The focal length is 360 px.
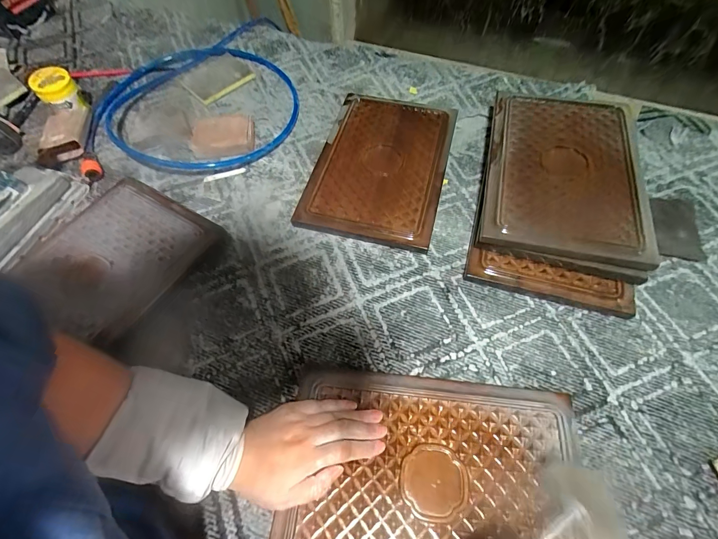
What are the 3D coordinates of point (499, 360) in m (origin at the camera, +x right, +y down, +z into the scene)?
(0.177, 0.115, 0.456)

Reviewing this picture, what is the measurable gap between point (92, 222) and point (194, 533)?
43.9 cm

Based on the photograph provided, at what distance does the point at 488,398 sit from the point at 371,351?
0.15 metres

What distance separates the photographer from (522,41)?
6.393 feet

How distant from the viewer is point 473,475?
37.6 centimetres

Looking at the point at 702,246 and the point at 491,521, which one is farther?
the point at 702,246

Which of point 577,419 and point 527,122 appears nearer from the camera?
point 577,419

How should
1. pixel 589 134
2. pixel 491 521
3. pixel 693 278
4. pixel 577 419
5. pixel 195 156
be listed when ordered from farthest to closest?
pixel 195 156 → pixel 589 134 → pixel 693 278 → pixel 577 419 → pixel 491 521

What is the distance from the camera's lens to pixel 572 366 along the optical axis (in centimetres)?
44.9

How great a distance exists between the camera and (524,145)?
1.821 feet

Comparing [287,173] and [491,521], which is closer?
[491,521]

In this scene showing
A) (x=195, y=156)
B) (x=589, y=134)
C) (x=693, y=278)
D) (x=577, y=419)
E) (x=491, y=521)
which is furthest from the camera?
(x=195, y=156)

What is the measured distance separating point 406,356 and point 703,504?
13.22 inches

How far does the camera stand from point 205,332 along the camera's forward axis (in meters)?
0.49

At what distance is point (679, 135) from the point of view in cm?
63.0

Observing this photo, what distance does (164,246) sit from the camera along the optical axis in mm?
505

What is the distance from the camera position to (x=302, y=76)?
774 mm

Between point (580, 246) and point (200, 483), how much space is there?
0.50m

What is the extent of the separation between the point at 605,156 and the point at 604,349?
288mm

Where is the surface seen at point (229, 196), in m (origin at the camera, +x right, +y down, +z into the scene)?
(-0.216, -0.121, 0.605)

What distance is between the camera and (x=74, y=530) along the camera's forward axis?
20.1 cm

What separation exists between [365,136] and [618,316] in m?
0.48

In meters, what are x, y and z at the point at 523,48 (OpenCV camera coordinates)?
(0.884, -1.184, 1.945)
